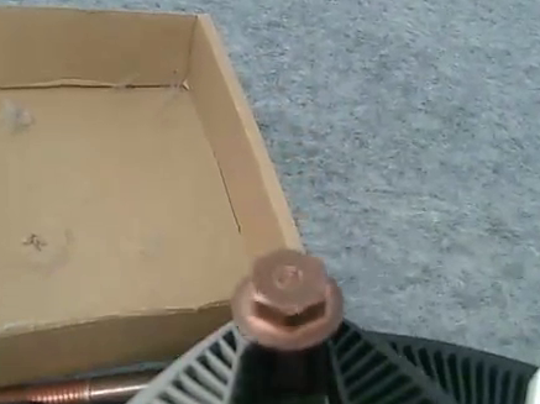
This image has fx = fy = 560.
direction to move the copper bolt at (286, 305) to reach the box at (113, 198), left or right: left
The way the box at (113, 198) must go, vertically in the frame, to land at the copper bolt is down.
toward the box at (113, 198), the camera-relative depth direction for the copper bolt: farther
